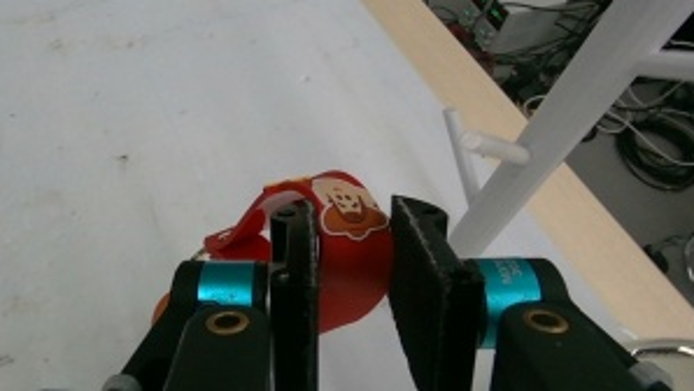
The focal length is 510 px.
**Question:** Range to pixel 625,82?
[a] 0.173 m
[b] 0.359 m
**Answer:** a

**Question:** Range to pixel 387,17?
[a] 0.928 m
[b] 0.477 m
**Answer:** b

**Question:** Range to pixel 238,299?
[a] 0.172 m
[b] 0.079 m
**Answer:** b

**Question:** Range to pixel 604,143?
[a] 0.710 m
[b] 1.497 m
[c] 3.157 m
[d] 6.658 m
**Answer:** b

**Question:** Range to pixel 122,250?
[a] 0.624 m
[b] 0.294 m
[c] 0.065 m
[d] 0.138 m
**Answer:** b

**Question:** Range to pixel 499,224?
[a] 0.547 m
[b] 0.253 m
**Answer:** b

